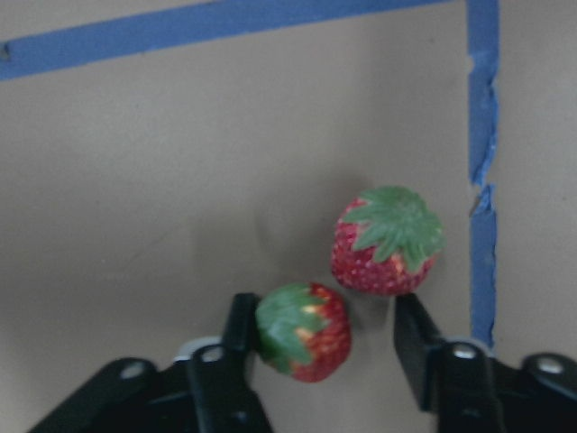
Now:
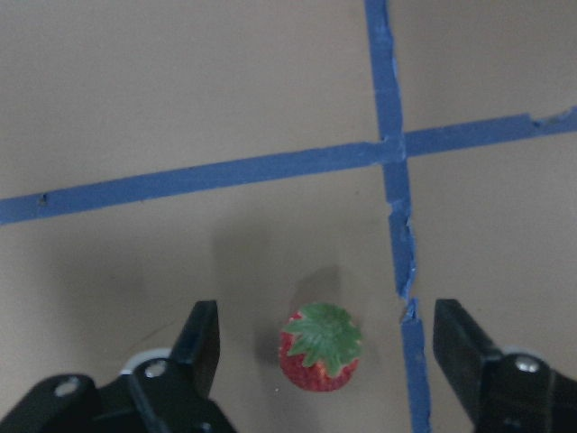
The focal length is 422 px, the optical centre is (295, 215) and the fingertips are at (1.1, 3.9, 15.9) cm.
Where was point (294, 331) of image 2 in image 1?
[360, 219]
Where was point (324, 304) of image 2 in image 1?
[392, 186]
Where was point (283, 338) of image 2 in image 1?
[342, 231]
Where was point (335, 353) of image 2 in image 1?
[418, 242]
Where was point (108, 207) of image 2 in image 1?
[96, 63]
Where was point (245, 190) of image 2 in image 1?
[283, 38]
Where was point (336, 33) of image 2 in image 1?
out of view
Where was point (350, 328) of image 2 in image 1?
[429, 214]
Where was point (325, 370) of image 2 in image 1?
[403, 265]
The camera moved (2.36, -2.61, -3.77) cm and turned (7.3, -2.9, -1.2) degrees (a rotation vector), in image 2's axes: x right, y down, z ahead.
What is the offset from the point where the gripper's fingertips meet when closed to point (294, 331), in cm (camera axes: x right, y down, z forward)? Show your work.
Same point in image 1: (360, 219)
Lens distortion: small
Corrected for the turn = (360, 219) rotated by (-7.3, 2.9, 1.2) degrees = (382, 275)
Parallax in x = 382 − 294 = 88 px
Pixels from centre = 382 − 295 = 87 px
Depth = (focal length × move right − pixels from centre × move ahead) ÷ parallax = (422 × 2.36 − 87 × (-3.77)) ÷ 88 = (995.92 − (-327.99)) ÷ 88 = 1323.91 ÷ 88 = 15.0 cm
Right of the camera = (x − centre x) × depth ÷ focal length = (294 − 295) × 15.0 ÷ 422 = 0.0 cm
Down from the camera = (y − centre y) × depth ÷ focal length = (331 − 215) × 15.0 ÷ 422 = 4.1 cm
Offset = (right, down, depth) − fingertips = (0.0, 4.1, 15.0) − (1.1, 3.9, 15.9) = (-1.1, 0.2, -0.9) cm
Between the fingers? yes
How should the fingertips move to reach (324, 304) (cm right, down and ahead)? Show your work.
Same point in image 1: (392, 186)
Lens distortion: small
Corrected for the turn = (392, 186) rotated by (-7.3, 2.9, 1.2) degrees = (415, 242)
Parallax in x = 415 − 324 = 91 px
Pixels from centre = 415 − 295 = 120 px
Depth = (focal length × move right − pixels from centre × move ahead) ÷ parallax = (422 × 2.36 − 120 × (-3.77)) ÷ 91 = (995.92 − (-452.4)) ÷ 91 = 1448.32 ÷ 91 = 15.9 cm
Right of the camera = (x − centre x) × depth ÷ focal length = (324 − 295) × 15.9 ÷ 422 = 1.1 cm
Down from the camera = (y − centre y) × depth ÷ focal length = (304 − 215) × 15.9 ÷ 422 = 3.4 cm
Offset = (right, down, depth) − fingertips = (1.1, 3.4, 15.9) − (1.1, 3.9, 15.9) = (0.0, -0.5, 0.0) cm
Between the fingers? yes
